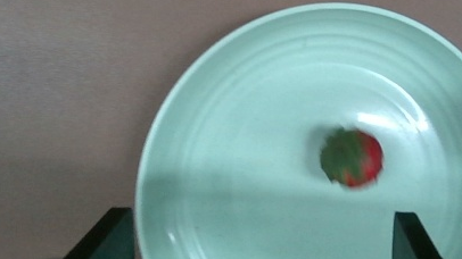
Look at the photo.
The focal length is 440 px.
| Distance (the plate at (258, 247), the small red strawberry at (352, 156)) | 71 mm. |
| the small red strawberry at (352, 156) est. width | 32 mm. |
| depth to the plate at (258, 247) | 235 mm. |
